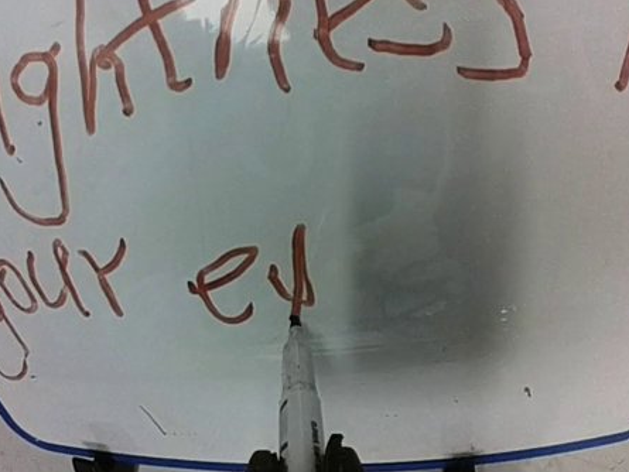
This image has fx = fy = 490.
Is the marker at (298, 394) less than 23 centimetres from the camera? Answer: yes
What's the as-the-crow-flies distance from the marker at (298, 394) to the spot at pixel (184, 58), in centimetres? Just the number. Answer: 8
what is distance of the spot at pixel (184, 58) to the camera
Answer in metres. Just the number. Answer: 0.11
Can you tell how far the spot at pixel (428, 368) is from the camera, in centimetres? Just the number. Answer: 15
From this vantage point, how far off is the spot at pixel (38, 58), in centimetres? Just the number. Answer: 11
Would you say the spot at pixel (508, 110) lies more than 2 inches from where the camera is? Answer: yes
